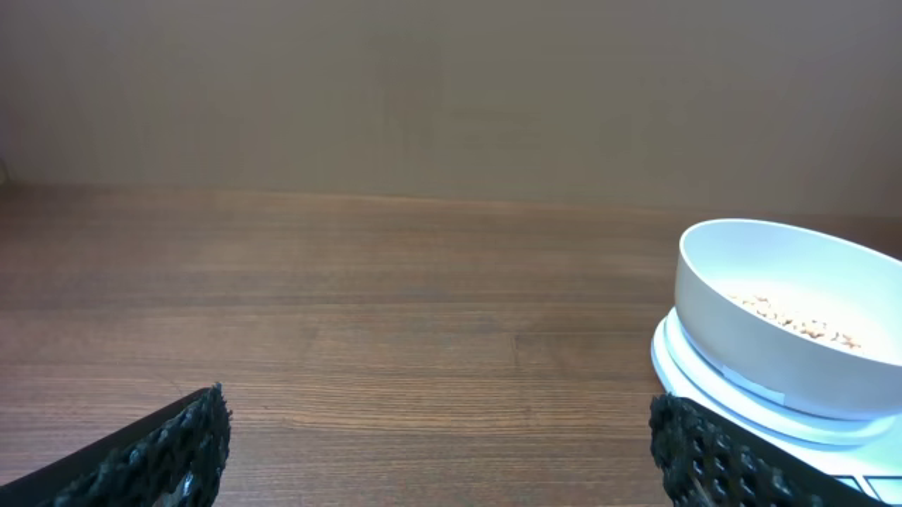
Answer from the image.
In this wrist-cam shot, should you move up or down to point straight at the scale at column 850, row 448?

Down

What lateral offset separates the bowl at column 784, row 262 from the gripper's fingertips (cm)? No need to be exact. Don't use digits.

Right: twenty-seven centimetres

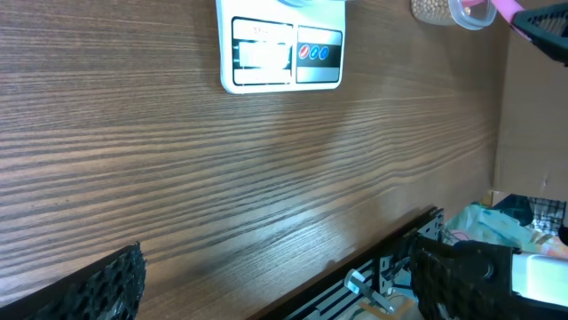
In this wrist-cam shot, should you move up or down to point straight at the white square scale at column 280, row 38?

Up

